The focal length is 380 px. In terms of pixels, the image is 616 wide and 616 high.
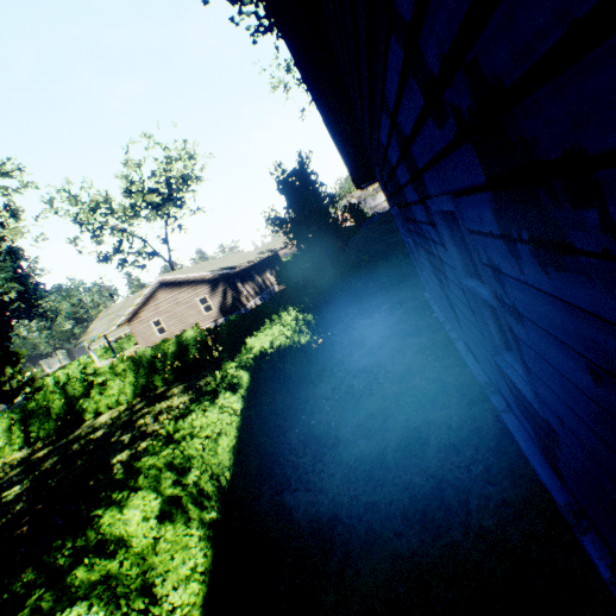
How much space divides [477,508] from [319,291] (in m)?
14.5

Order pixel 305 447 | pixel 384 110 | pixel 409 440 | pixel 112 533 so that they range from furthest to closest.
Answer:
pixel 305 447, pixel 409 440, pixel 112 533, pixel 384 110

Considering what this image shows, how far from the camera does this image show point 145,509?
4.93 metres

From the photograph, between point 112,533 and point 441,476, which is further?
point 441,476

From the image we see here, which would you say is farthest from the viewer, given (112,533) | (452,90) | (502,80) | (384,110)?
(112,533)

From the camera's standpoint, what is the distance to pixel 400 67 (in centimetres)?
206

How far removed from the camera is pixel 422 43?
1510 mm

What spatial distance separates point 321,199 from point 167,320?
20.8 m

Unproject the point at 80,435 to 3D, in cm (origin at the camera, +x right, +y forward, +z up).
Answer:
(-1139, 2025, -639)

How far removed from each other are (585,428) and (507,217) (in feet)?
3.51

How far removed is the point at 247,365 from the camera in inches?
362

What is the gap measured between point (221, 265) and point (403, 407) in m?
31.6

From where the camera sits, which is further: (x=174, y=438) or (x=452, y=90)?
(x=174, y=438)

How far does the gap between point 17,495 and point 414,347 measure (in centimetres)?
1572

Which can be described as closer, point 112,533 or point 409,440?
point 112,533

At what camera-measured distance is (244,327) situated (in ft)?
66.6

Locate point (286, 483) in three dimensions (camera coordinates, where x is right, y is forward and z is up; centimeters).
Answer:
(-36, 685, -306)

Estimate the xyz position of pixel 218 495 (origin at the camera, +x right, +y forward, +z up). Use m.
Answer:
(-1.34, 6.00, -2.83)

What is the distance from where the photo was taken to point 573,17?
646 mm

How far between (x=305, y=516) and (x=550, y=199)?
6020mm

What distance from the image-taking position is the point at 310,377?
11.6 m

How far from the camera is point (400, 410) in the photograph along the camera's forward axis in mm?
7378

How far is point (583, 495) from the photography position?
2395 millimetres
